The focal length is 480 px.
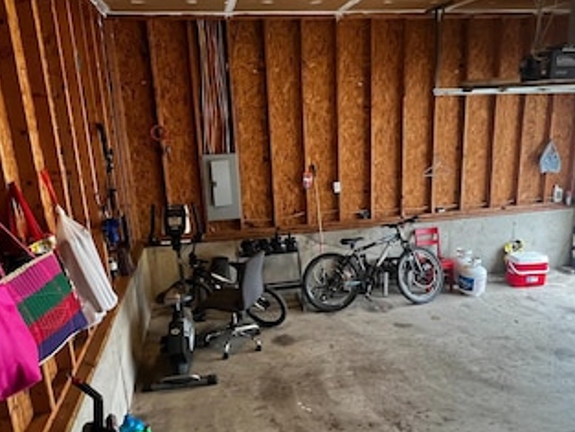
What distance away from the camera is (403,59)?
543 cm

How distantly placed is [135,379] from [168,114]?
2.69 meters

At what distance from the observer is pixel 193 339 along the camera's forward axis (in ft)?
14.0

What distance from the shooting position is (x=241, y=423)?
3.23 meters

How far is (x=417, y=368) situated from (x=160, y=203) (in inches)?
124

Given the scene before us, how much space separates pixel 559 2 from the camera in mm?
4732

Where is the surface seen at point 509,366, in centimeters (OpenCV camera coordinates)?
(181, 123, 382)

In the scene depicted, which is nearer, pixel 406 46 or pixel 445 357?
pixel 445 357

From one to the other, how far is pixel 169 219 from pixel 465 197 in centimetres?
355

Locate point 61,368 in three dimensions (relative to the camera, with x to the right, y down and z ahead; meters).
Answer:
(-1.13, 0.77, 2.42)

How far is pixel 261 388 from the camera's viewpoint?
3656mm

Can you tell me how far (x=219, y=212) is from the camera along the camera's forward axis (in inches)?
210

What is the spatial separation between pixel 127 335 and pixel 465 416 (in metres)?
2.54

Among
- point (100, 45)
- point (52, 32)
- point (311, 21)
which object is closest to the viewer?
point (52, 32)

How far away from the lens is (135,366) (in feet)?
12.9

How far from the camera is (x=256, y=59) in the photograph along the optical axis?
5193mm

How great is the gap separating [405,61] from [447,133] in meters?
1.00

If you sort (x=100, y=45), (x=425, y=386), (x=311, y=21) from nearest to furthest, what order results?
(x=425, y=386) < (x=100, y=45) < (x=311, y=21)

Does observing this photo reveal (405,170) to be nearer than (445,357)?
No

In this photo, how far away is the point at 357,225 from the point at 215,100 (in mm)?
2110

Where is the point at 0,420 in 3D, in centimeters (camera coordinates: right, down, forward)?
(-99, 71, 166)

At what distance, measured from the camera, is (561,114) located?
5939mm
